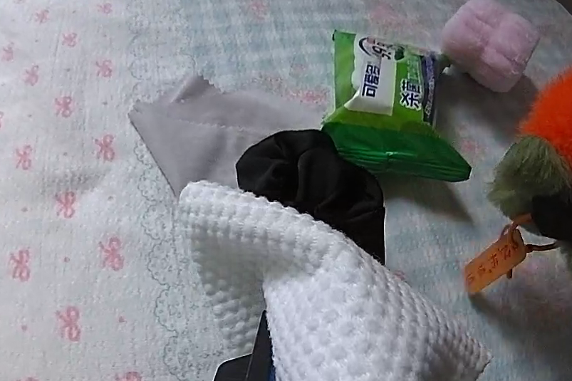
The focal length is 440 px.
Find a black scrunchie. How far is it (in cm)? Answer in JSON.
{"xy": [298, 169], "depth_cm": 16.2}
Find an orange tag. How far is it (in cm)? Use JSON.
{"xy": [507, 253], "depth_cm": 16.2}
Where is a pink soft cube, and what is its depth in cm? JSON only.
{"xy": [487, 40], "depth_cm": 22.1}
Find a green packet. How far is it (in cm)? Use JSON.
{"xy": [380, 124], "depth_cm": 19.2}
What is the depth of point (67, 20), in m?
0.24
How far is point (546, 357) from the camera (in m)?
0.18
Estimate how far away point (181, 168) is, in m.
0.20
